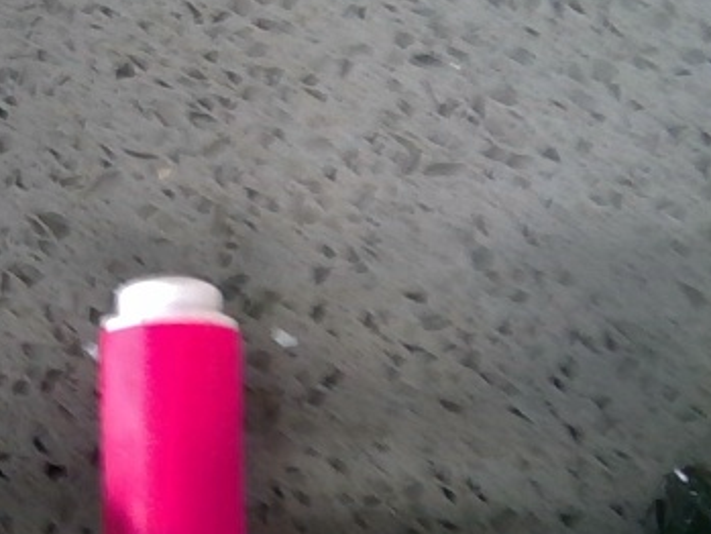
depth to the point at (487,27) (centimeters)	11.5
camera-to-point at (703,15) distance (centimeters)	12.1
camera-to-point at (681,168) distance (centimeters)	11.5
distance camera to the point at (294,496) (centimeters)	9.7
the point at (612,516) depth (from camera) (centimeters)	10.3
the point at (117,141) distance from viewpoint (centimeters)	10.2
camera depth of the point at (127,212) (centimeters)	10.0
